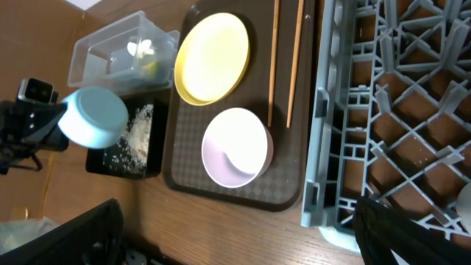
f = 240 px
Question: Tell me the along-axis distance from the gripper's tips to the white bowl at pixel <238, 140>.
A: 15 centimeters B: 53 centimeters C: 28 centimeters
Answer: C

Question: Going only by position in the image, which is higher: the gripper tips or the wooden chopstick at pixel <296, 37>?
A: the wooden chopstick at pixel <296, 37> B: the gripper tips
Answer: A

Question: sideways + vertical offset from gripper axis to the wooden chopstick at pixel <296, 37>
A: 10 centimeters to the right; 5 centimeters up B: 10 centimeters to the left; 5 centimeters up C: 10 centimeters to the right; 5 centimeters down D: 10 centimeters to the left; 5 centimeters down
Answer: A

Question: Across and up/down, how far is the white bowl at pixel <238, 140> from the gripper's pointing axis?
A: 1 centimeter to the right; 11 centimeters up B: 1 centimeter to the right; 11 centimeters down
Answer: B

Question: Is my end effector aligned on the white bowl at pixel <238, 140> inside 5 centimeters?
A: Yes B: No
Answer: B

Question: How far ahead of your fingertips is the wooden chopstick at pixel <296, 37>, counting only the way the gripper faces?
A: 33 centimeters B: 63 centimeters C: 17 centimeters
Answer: A

